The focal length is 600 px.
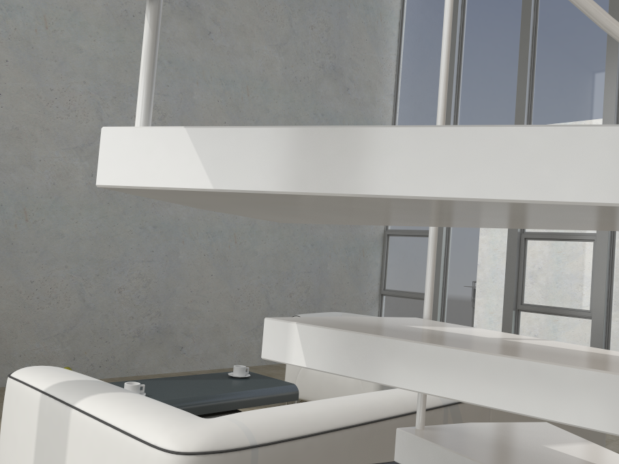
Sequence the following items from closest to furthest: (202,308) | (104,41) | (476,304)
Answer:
(104,41)
(202,308)
(476,304)

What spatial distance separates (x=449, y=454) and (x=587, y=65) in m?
6.26

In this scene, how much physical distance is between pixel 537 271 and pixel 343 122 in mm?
2759

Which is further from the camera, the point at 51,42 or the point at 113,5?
the point at 113,5

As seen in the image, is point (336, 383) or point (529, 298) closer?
point (336, 383)

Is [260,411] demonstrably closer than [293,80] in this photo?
Yes

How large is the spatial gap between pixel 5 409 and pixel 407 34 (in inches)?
283

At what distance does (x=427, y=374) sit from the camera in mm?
709

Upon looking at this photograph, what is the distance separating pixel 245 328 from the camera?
6.16 m

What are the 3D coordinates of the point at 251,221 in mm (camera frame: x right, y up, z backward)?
(-598, 112, -6193)

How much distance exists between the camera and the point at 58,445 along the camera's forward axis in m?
1.54

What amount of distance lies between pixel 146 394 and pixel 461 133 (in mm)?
2773

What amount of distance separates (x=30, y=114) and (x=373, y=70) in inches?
171

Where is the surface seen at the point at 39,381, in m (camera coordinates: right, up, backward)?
(-0.76, -0.42, -1.70)

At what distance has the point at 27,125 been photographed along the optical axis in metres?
4.58

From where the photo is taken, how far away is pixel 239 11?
6.04 metres

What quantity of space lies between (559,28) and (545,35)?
0.15m

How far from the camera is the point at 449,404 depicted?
1914 mm

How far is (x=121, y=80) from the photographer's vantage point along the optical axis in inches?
202

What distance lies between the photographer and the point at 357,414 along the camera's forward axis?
1.62 m

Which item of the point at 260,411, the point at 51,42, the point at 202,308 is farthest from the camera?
the point at 202,308

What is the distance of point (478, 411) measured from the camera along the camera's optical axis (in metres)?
2.05

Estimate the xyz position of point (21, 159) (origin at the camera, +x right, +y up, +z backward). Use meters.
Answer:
(-2.17, 0.55, -4.55)
